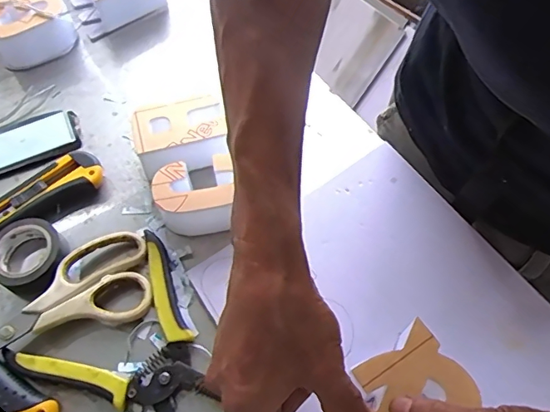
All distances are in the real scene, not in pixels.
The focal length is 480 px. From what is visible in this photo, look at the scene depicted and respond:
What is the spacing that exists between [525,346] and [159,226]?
0.301 metres

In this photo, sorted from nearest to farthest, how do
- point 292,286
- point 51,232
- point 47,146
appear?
point 292,286
point 51,232
point 47,146

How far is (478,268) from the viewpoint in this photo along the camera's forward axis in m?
0.395

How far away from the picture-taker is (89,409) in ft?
1.127

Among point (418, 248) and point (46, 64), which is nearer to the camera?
point (418, 248)

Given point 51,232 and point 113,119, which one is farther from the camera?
point 113,119

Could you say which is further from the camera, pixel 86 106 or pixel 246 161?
pixel 86 106

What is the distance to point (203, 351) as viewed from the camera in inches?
14.36

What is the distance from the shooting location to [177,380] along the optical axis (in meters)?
0.346

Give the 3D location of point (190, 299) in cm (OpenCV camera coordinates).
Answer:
(-6.8, 7.5, 38.5)

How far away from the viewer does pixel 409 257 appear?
39.9cm

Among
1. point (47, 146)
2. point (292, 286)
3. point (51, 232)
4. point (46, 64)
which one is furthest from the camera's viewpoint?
point (46, 64)

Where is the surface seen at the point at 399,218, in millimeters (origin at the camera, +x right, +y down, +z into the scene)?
(106, 10, 415)

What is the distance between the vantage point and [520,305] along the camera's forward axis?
0.378 m

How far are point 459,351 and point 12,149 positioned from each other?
43.1 centimetres

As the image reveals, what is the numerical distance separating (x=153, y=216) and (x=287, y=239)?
199mm

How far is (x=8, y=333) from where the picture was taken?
352 millimetres

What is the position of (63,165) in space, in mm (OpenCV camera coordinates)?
(-193, -37, 433)

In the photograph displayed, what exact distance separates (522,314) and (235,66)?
11.10 inches

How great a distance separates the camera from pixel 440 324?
1.214 feet

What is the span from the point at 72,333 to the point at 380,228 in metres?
0.264

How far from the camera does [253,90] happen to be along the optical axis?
0.875 feet

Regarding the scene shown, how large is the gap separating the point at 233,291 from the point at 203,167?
20.3 cm
